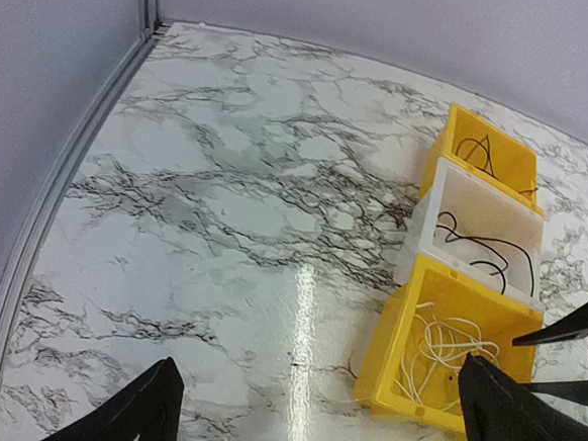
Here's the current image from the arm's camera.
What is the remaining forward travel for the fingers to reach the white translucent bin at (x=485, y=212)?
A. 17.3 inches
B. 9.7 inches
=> B
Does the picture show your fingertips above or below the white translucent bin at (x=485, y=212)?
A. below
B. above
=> A
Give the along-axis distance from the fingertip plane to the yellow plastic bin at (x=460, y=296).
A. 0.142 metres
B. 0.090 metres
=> A
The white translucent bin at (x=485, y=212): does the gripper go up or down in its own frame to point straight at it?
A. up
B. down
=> B
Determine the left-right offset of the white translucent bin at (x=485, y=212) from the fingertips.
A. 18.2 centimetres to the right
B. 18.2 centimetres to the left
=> A
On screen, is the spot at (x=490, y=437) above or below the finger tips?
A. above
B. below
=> B
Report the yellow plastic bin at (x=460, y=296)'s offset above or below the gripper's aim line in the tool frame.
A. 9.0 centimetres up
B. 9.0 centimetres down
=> B
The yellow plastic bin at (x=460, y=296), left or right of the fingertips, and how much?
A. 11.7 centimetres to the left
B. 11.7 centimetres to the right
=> B
